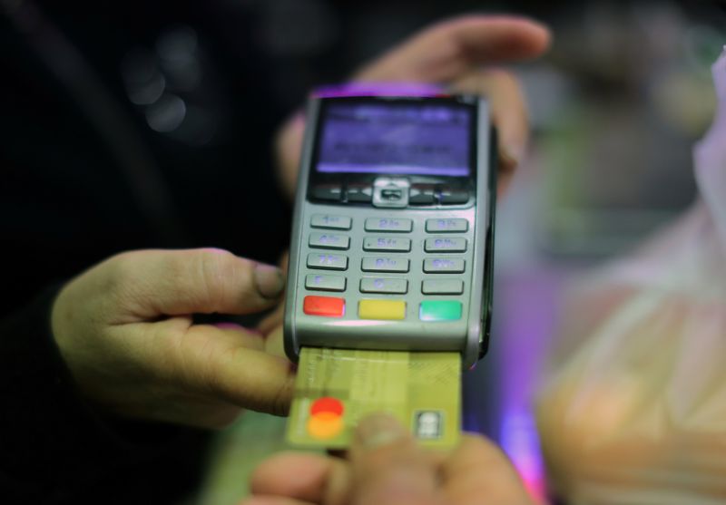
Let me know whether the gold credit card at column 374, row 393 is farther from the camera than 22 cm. yes
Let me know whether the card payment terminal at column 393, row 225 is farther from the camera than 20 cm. yes
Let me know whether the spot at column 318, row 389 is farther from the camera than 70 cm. no
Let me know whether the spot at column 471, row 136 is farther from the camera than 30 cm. yes
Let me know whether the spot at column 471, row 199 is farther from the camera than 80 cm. no
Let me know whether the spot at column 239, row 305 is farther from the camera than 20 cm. yes
